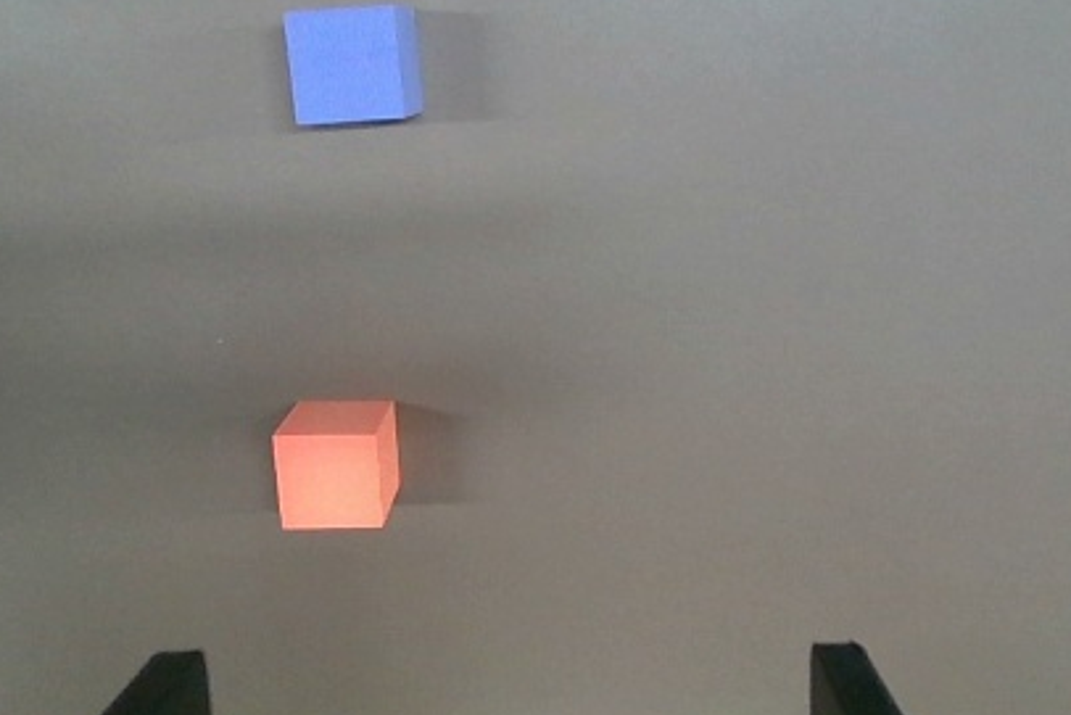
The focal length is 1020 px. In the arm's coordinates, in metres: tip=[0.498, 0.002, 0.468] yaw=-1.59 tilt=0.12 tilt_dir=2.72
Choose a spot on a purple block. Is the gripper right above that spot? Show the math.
Purple block: at (352, 64)
Spot straight below the gripper: (590, 215)
Error right in the picture ≈ -0.124 m
Error up in the picture ≈ 0.092 m
Picture right, in the arm's axes = (cos(yaw), sin(yaw)) = (cos(-1.59), sin(-1.59)) = (-0.019, -1.000)
Picture up, in the arm's axes = (-sin(yaw), cos(yaw)) = (1.000, -0.019)
Move = error right × picture right + error up × picture up = -0.124 × (-0.019, -1.000) + 0.092 × (1.000, -0.019) = (0.094, 0.122) m
New position = tip + move = (0.498, 0.002) + (0.094, 0.122) = (0.592, 0.124) m
Distance to move = √(0.094² + 0.122²) = 0.154 m
Lined up (within 0.02 m)? 0.154 ≥ 0.02, so no
